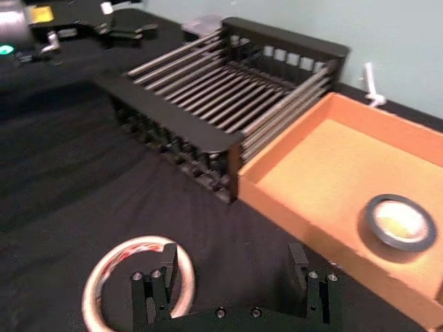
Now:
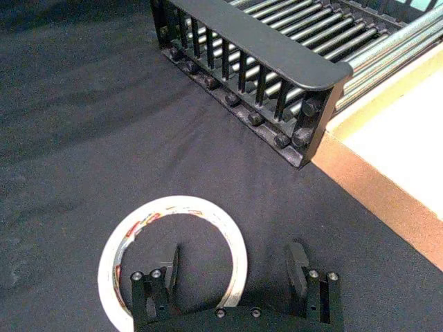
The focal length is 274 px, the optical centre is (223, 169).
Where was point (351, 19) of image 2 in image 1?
[264, 85]
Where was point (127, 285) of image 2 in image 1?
[106, 309]
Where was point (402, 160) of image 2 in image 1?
[303, 186]
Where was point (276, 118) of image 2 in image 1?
[209, 169]
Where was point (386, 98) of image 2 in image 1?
[286, 144]
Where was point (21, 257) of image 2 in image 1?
[18, 304]
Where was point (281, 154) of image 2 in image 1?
[216, 195]
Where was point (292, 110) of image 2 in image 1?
hidden
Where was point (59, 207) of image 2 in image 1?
[47, 260]
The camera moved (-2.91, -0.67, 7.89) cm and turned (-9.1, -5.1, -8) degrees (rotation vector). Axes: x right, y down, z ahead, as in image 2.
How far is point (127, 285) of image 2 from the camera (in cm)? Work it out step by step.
In image 1: (106, 309)
Lens distortion: small
Corrected for the turn = (106, 309) rotated by (9.1, 5.1, 8) degrees = (126, 240)
Disparity in y = 240 − 285 = -45 px
Pixels from centre = 240 − 169 = 71 px
Depth = (focal length × move down − pixels from centre × move ahead) ÷ disparity = (274 × (-0.67) − 71 × 7.89) ÷ (-45) = (-183.58 − 560.19) ÷ (-45) = -743.77 ÷ (-45) = 16.5 cm
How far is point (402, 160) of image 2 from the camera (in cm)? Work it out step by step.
In image 1: (303, 186)
Lens distortion: small
Corrected for the turn = (303, 186) rotated by (9.1, 5.1, 8) degrees = (330, 155)
Disparity in x = 330 − 402 = -72 px
Pixels from centre = 330 − 223 = 107 px
Depth = (focal length × move right − pixels from centre × move ahead) ÷ disparity = (274 × (-2.91) − 107 × 7.89) ÷ (-72) = (-797.34 − 844.23) ÷ (-72) = -1641.57 ÷ (-72) = 22.8 cm
